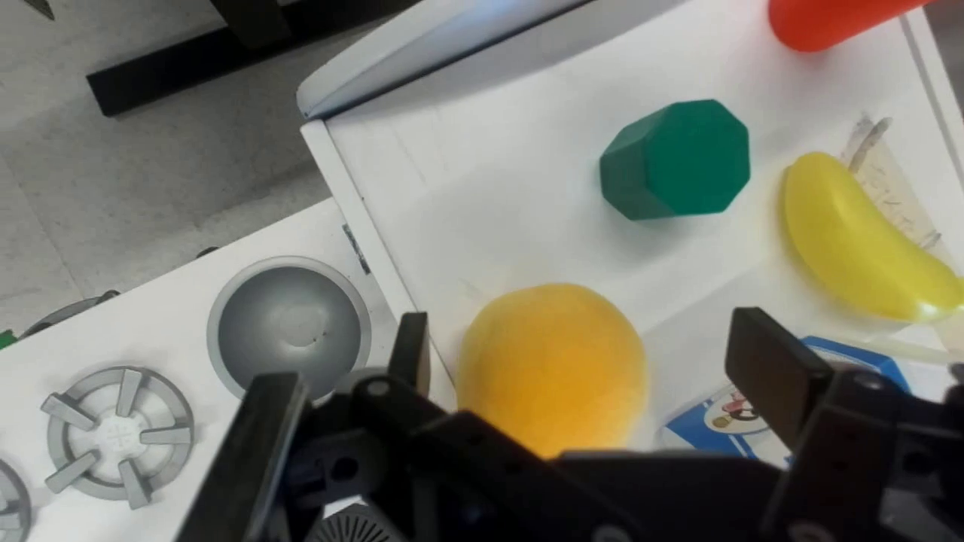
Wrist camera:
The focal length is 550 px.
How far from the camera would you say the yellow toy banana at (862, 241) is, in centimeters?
Its depth is about 21 centimeters.
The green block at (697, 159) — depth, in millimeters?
184 millimeters.
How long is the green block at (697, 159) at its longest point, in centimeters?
My estimate is 5 centimeters.
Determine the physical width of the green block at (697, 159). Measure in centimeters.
Just about 4 centimeters.
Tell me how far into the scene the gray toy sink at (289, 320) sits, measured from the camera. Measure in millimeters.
Approximately 616 millimeters.
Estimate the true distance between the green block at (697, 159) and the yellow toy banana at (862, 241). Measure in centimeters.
Approximately 8 centimeters.
